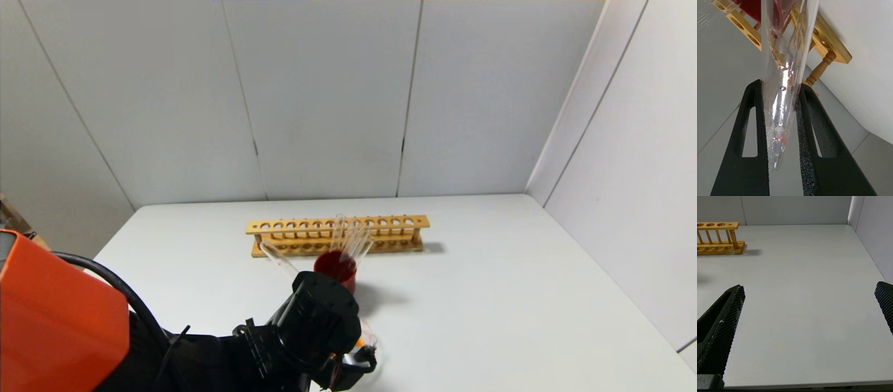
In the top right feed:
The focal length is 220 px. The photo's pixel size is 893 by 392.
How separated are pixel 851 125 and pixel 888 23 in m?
0.530

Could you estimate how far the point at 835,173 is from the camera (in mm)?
77

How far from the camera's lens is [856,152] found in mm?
785

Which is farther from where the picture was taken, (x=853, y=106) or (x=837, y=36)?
(x=853, y=106)

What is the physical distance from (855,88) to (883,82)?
121 mm

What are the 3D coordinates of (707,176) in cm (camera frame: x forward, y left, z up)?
(56.7, 23.4, -21.0)

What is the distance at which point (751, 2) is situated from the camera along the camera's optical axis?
19.2 cm

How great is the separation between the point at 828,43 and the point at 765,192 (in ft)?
1.010

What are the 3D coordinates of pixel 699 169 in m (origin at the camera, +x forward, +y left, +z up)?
(0.553, 0.249, -0.188)

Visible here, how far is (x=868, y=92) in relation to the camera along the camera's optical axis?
0.462 meters

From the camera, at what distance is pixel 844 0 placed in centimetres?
26.2

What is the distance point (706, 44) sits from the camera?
0.482 meters

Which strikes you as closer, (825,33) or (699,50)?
(825,33)

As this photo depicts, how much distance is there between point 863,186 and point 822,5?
0.270 m

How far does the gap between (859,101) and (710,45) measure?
0.371m

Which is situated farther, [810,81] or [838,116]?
[838,116]

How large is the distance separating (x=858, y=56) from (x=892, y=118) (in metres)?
0.200

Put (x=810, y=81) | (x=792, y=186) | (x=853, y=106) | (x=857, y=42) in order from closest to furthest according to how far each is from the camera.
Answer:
(x=857, y=42) < (x=810, y=81) < (x=853, y=106) < (x=792, y=186)

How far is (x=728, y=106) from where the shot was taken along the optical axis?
544mm

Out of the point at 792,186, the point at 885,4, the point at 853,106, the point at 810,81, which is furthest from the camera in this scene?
the point at 792,186

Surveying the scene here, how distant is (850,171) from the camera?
0.255 ft

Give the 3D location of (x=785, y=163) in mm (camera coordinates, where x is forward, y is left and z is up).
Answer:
(664, 30, -194)

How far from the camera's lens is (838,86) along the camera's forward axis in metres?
0.571
